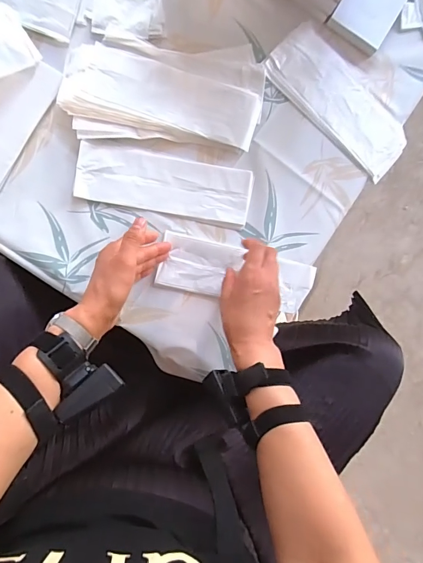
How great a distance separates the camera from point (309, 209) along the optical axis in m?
0.595

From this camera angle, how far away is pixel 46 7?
0.548 meters

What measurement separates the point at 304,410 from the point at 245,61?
20.66 inches

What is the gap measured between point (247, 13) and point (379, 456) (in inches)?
46.27

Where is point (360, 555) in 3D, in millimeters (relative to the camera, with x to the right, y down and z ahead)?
(123, 227, 315)

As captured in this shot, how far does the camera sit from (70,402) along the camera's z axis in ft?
1.290

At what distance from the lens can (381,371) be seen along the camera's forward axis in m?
0.559

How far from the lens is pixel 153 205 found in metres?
0.564

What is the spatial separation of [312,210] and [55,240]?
389 mm

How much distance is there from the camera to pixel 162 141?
22.17 inches

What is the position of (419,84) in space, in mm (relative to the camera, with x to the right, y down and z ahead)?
(337, -319, 617)

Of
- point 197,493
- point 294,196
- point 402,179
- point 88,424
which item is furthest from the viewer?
point 402,179

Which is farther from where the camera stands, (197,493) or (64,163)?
(64,163)

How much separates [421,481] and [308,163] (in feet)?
3.581

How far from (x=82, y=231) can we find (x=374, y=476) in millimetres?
1098

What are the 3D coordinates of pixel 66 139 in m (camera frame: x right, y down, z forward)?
(-0.208, -0.204, 0.546)

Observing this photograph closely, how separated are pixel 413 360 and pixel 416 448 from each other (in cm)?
26.9

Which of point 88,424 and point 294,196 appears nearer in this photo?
point 88,424

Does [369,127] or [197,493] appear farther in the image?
[369,127]

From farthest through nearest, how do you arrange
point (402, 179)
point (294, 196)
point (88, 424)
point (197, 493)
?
point (402, 179), point (294, 196), point (88, 424), point (197, 493)

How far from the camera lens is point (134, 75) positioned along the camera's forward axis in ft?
1.778

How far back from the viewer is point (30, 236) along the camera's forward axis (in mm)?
546

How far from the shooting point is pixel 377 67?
1.982 feet
